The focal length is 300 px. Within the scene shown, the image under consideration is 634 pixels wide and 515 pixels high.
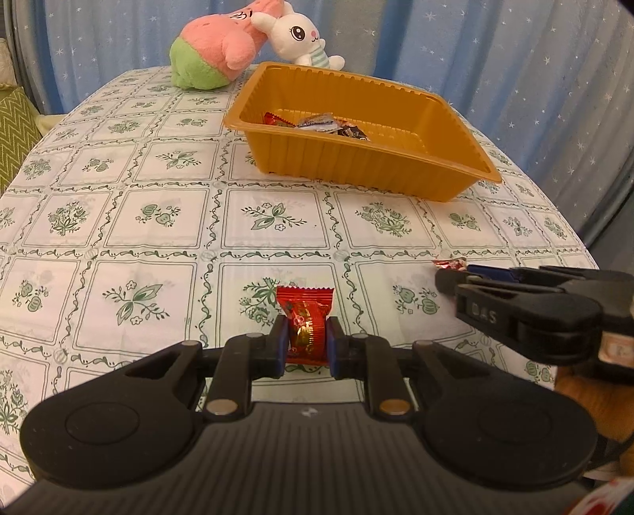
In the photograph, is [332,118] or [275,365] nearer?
[275,365]

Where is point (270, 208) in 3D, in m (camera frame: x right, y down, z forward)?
(-0.033, -0.036, 0.251)

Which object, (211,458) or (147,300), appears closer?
(211,458)

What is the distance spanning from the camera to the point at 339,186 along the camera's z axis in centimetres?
28.7

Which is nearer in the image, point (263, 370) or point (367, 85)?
point (263, 370)

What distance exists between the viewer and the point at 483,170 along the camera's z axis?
10.40 inches

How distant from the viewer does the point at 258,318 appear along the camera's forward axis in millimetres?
182

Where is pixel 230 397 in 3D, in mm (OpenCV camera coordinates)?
(-19, 35, 63)

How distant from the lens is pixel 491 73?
0.631 m

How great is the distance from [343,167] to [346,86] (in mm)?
179

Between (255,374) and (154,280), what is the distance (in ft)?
0.430

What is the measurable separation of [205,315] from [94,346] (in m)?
0.080

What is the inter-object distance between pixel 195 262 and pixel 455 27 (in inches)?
33.38

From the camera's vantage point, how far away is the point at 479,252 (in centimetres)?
25.7

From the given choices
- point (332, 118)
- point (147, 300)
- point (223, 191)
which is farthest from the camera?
point (332, 118)

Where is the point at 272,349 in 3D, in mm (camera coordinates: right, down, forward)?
(-13, 34, 99)

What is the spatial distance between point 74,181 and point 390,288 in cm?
33.0

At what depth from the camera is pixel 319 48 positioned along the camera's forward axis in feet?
1.458

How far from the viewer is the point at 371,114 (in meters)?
0.388

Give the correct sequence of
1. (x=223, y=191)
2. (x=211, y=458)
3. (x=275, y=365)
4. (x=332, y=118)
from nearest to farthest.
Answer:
(x=211, y=458) → (x=275, y=365) → (x=223, y=191) → (x=332, y=118)

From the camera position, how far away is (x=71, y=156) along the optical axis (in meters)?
0.265

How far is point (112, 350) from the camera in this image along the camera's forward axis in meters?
0.147

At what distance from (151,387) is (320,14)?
0.858 meters
